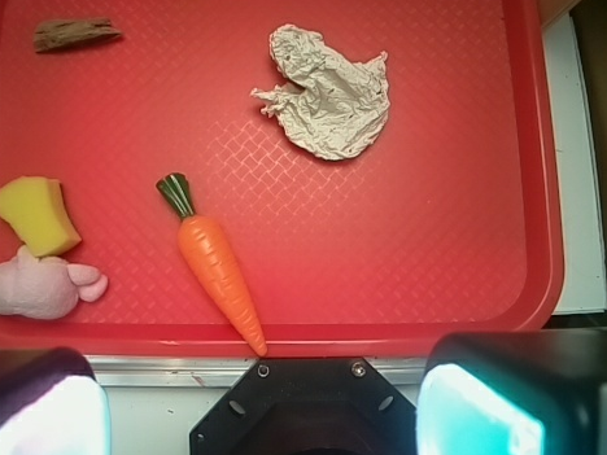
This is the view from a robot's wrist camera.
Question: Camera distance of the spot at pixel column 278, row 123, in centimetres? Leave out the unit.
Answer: 29.9

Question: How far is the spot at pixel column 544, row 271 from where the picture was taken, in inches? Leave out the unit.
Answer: 11.8

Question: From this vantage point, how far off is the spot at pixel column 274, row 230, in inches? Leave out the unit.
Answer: 11.5

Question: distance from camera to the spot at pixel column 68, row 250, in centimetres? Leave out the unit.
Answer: 27.9

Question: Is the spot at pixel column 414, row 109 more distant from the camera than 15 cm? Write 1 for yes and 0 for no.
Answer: 1

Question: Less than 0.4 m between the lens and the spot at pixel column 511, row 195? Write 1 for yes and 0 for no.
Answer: 1

